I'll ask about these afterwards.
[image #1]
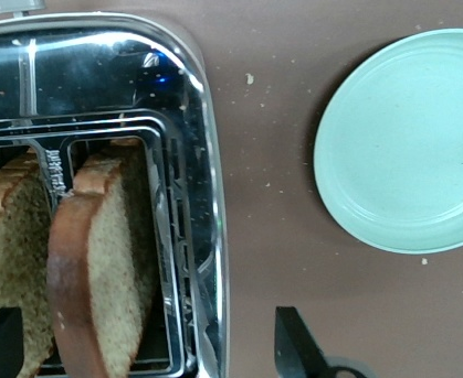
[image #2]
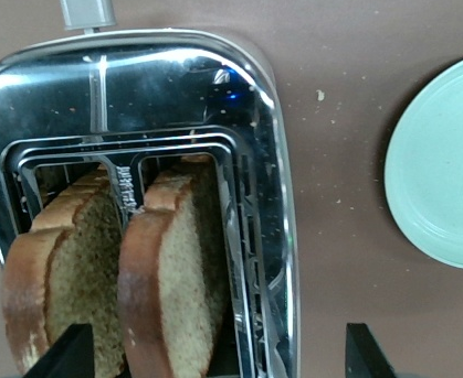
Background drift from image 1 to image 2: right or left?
right
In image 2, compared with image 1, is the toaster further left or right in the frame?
right
